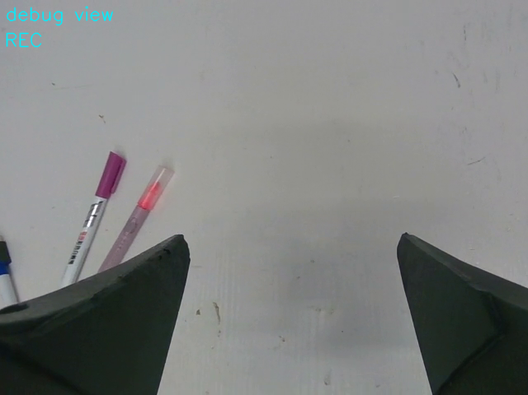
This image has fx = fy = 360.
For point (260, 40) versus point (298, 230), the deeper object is point (260, 40).
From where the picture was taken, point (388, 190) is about 0.267 meters away.
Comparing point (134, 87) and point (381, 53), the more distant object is point (134, 87).
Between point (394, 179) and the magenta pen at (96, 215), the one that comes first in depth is point (394, 179).
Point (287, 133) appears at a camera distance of 0.300 meters.
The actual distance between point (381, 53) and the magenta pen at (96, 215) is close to 0.287 meters.
